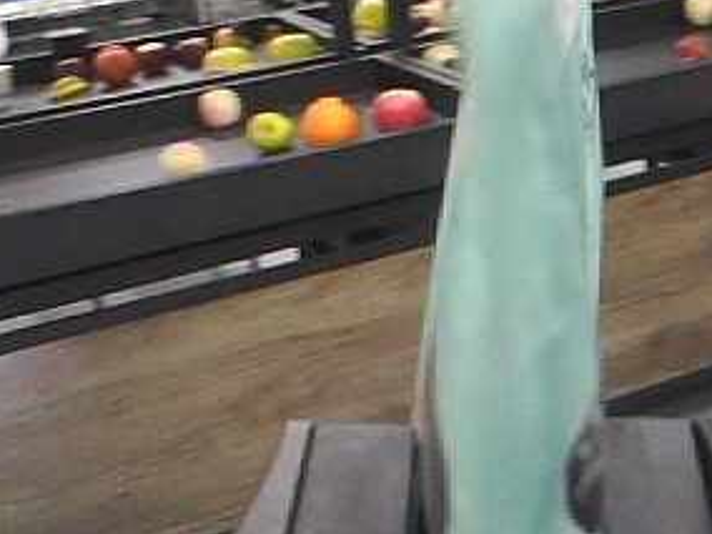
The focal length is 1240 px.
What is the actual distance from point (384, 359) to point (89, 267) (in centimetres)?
50.2

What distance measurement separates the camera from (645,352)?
2216 mm

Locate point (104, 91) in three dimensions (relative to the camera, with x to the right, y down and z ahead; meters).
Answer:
(-0.562, -0.398, 2.851)

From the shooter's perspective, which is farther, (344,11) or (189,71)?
(189,71)

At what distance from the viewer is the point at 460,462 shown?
8.2 centimetres

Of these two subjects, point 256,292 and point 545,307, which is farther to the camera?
point 256,292

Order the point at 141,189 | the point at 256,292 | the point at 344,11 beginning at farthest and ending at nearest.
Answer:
the point at 344,11 → the point at 256,292 → the point at 141,189

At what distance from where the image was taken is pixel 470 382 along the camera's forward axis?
0.081 meters

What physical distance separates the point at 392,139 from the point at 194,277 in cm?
37.2

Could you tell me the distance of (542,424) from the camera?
0.081m

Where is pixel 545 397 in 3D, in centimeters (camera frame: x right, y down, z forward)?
(1.2, 0.9, 8.1)

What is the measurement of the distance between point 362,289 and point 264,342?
17.4cm

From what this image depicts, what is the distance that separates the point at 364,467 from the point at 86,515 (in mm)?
1983

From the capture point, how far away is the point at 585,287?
0.265 feet

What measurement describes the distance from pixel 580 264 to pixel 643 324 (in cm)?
217.7

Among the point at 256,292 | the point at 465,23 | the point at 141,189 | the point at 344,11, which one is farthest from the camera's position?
the point at 344,11

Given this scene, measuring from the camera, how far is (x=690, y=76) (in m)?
2.053

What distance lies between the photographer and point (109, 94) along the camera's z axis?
2.865 meters

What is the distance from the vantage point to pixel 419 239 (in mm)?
2011

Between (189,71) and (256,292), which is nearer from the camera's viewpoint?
(256,292)

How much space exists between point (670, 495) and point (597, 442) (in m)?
0.014

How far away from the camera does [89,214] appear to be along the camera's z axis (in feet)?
5.987

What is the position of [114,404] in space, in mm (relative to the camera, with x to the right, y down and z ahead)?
(-363, 207, 1964)
